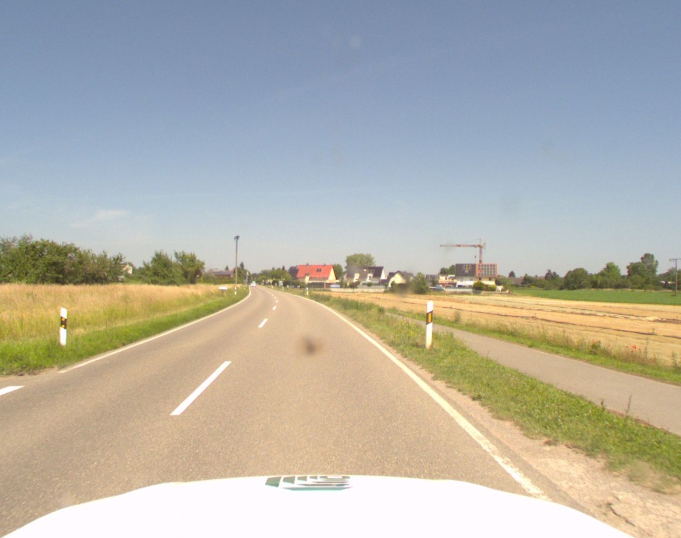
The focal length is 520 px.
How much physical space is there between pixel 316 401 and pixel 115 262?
53.1 m

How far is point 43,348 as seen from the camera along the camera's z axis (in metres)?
10.9

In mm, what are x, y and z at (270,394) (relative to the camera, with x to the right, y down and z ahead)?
(-987, 1697, 7051)

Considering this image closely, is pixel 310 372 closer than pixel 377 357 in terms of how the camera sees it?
Yes

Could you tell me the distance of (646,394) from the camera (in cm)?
847

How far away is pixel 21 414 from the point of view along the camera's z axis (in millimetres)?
6024

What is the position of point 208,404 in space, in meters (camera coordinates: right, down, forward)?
(-1.70, 1.70, 6.46)

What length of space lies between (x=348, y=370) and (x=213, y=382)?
2.36 metres

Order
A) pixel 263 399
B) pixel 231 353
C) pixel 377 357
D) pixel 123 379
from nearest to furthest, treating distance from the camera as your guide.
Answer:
pixel 263 399 < pixel 123 379 < pixel 377 357 < pixel 231 353

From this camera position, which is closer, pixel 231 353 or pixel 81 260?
pixel 231 353

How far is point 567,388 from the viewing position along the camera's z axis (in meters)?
8.58

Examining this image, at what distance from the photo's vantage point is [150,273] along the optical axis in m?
65.2

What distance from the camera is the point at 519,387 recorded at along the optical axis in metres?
7.47

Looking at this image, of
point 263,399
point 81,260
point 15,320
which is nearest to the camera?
point 263,399

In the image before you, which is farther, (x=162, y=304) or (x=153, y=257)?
(x=153, y=257)

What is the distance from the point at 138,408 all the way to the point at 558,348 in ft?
40.1

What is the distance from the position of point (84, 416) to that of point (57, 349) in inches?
216

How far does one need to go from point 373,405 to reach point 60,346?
7.82m

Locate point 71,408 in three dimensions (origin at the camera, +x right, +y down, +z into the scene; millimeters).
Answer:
(-3443, 1745, 6322)

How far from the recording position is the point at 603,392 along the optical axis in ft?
27.9

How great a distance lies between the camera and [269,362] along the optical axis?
32.9ft

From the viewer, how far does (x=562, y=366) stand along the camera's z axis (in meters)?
11.5

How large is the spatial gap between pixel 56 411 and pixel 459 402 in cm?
502
